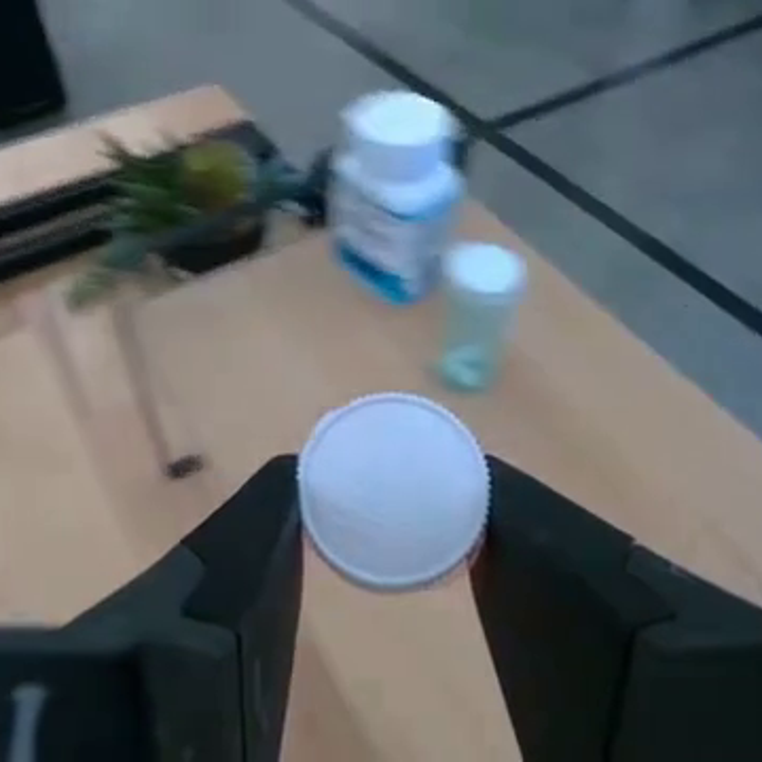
<question>To get the white cap at [392, 473] over to the small white-capped bottle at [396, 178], would it have to move closer to the camera or farther from the camera?</question>
<answer>Farther.</answer>
<question>Judging by the picture, is the gripper right of the small white-capped bottle or left of it?</question>
<answer>Left.</answer>
<question>To land on the white cap at [392, 473], should the small white-capped bottle move up or down on screen?</question>
<answer>Down.</answer>
